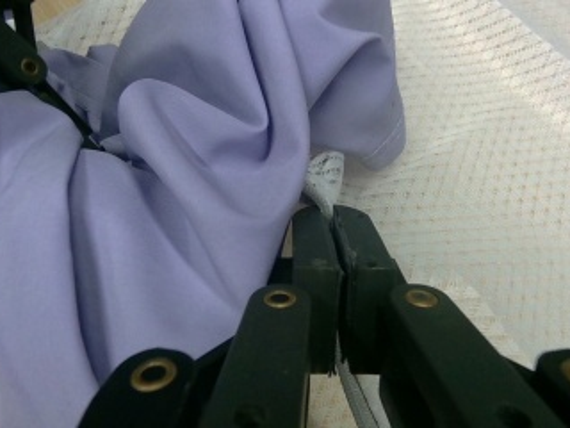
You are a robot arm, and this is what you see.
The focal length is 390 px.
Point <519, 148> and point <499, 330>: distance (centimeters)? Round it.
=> Around 9 cm
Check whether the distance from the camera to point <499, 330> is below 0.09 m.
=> No
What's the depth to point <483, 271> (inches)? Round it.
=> Around 7 in
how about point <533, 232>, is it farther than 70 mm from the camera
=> Yes
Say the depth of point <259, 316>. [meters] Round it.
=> Around 0.07 m
